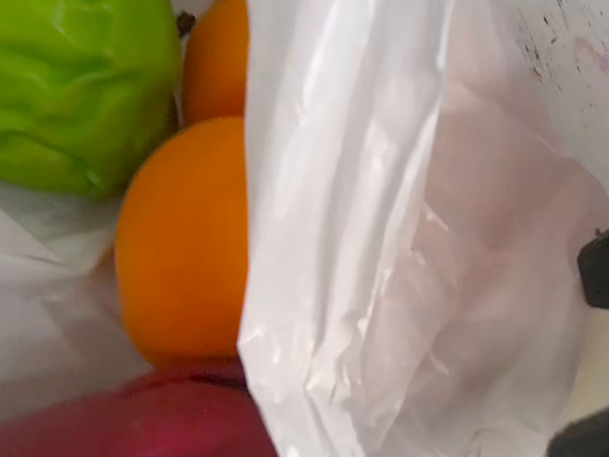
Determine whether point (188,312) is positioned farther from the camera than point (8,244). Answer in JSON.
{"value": false}
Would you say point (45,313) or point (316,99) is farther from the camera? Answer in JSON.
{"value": "point (45,313)"}
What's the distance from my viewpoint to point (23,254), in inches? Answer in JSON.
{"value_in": 7.4}
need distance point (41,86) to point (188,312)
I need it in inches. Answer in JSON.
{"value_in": 2.4}
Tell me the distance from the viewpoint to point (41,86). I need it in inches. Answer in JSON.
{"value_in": 6.6}
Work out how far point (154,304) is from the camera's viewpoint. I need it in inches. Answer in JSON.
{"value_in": 5.8}
